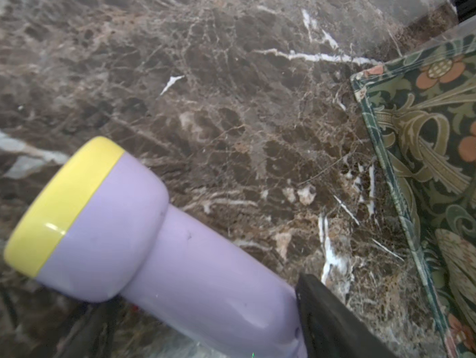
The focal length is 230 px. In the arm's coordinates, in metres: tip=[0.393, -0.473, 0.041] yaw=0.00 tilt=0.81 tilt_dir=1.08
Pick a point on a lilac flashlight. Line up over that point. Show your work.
Lilac flashlight: at (165, 255)
Where the gripper would land: (206, 288)
Offset right in the picture ~ -0.023 m
Offset up in the picture ~ 0.016 m
Picture right, in the arm's axes = (cos(yaw), sin(yaw)) = (cos(0.00), sin(0.00)) = (1.000, 0.000)
Picture up, in the arm's axes = (-sin(yaw), cos(yaw)) = (0.000, 1.000)
Move = offset right * picture right + offset up * picture up = -0.023 * (1.000, 0.000) + 0.016 * (0.000, 1.000) = (-0.023, 0.016) m
Target = tip + move = (0.393, -0.473) + (-0.023, 0.016) = (0.370, -0.457) m
Distance to move = sqrt((-0.023)**2 + 0.016**2) = 0.028 m
Lined up before moving (within 0.02 m)? 0.028 >= 0.02, so no
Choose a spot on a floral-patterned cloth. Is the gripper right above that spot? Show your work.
Floral-patterned cloth: at (447, 132)
Where the gripper would land: (206, 288)
Offset right in the picture ~ 0.164 m
Offset up in the picture ~ 0.078 m
Picture right, in the arm's axes = (cos(yaw), sin(yaw)) = (cos(0.00), sin(0.00)) = (1.000, 0.000)
Picture up, in the arm's axes = (-sin(yaw), cos(yaw)) = (0.000, 1.000)
Move = offset right * picture right + offset up * picture up = 0.164 * (1.000, 0.000) + 0.078 * (0.000, 1.000) = (0.164, 0.078) m
Target = tip + move = (0.393, -0.473) + (0.164, 0.078) = (0.557, -0.395) m
Distance to move = sqrt(0.164**2 + 0.078**2) = 0.182 m
Lined up (within 0.02 m)? 0.182 >= 0.02, so no
